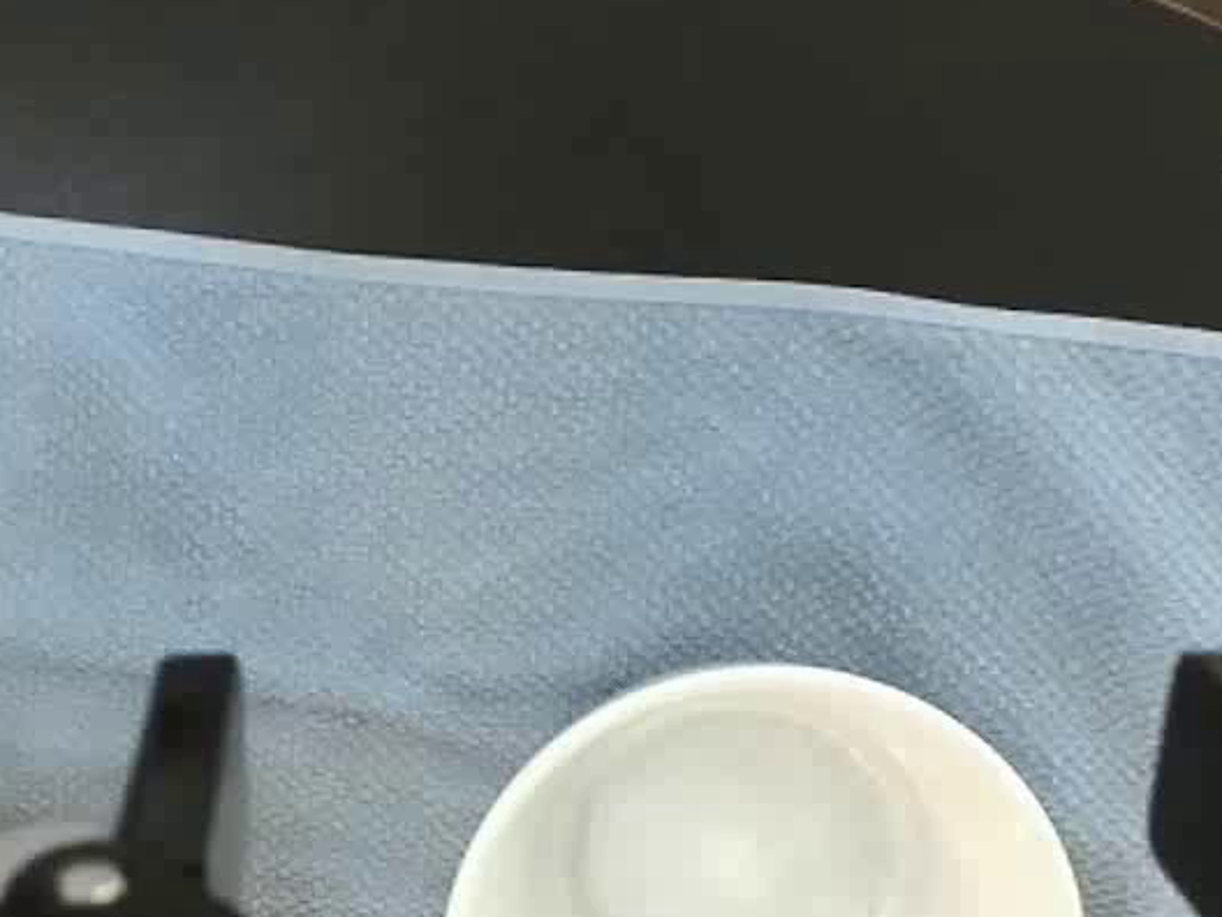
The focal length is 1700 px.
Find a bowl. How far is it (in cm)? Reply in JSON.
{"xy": [757, 864], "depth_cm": 48.2}
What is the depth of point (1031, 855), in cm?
42.4
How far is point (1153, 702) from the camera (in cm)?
47.6
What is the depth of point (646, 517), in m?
0.477
